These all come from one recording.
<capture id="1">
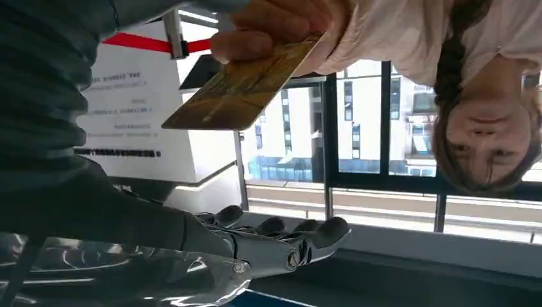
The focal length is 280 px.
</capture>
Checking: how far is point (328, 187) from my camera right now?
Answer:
11.4 feet
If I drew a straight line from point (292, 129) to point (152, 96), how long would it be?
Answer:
5.5 feet
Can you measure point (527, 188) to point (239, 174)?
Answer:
10.1 feet
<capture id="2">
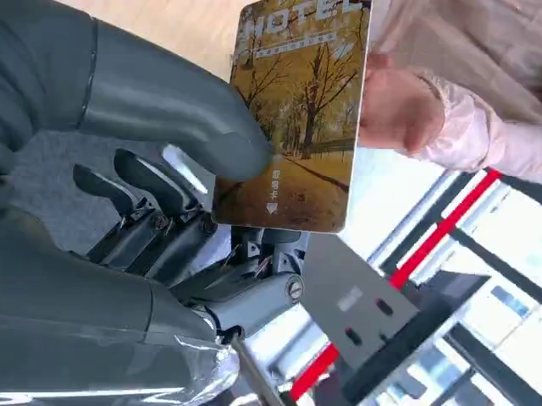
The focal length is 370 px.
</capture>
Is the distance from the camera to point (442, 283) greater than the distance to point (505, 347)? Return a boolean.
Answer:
False
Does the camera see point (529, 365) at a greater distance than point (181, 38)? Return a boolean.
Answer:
True
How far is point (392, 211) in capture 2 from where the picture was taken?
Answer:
9.1 feet
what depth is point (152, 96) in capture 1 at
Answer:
9.2 feet
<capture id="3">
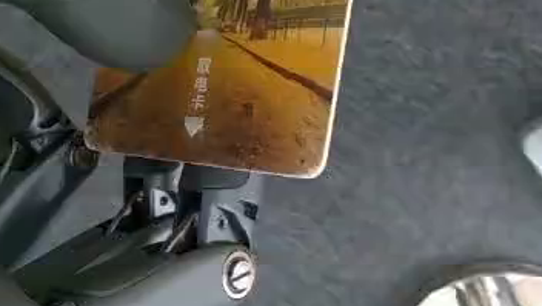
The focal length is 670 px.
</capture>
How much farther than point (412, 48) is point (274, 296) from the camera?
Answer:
1.0 feet
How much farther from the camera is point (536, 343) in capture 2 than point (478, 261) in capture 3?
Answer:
3.6 feet
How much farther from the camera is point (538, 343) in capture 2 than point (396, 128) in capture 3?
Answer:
4.3 feet
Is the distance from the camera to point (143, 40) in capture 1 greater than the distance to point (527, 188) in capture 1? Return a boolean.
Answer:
False
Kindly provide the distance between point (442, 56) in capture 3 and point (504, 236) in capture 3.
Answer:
1.5 feet
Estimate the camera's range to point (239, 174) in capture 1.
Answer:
12.5 feet
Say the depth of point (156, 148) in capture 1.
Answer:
9.8 feet
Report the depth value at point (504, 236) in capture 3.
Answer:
4.6 feet
